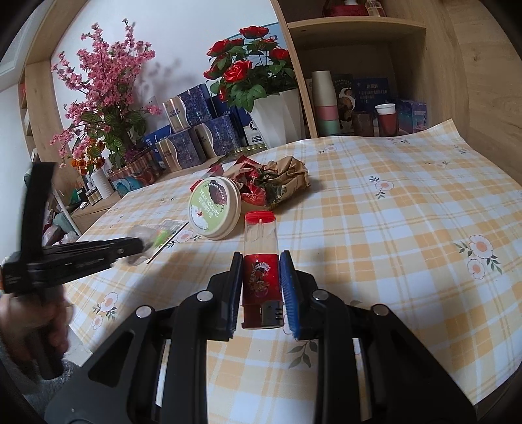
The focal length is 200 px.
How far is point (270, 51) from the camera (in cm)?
44.4
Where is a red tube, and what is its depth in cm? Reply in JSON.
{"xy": [260, 235], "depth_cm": 12.9}
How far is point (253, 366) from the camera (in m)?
0.12
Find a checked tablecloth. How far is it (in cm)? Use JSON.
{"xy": [391, 228], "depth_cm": 19.5}
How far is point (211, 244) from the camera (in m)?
0.27
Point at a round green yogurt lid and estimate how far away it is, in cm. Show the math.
Pixel: (215, 207)
Opposite edges: (214, 176), (214, 240)
Apparent size = 240 - 176 = 64 px
Real size ~ 8.6 cm
Depth = focal length * real size / apparent size = 200 * 8.6 / 64 = 26.9 cm
